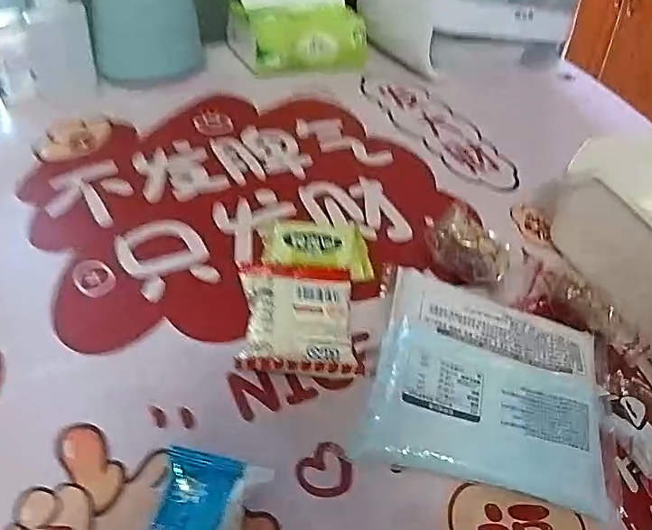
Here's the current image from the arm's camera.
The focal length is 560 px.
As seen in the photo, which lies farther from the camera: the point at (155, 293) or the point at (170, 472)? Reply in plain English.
That's the point at (155, 293).
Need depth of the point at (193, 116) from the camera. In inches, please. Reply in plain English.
19.5 inches.
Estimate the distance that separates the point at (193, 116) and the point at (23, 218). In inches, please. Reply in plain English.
Close to 7.4 inches.
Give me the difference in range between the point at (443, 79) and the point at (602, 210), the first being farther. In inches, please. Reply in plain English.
Approximately 10.1 inches.
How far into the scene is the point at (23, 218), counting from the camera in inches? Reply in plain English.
Approximately 14.8 inches.
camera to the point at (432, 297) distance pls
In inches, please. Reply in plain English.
That's 12.2 inches.
